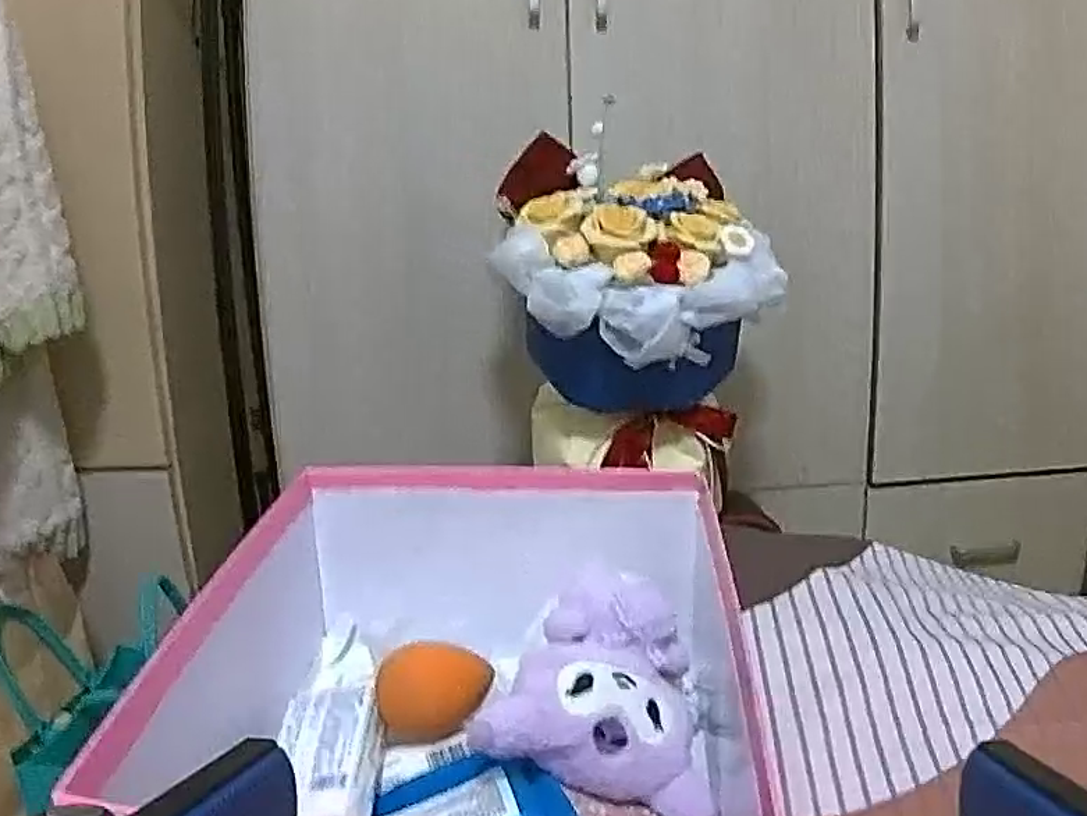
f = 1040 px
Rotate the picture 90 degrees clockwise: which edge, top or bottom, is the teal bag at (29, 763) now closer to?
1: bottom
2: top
2
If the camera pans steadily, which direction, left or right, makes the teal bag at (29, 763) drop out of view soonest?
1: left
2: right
2
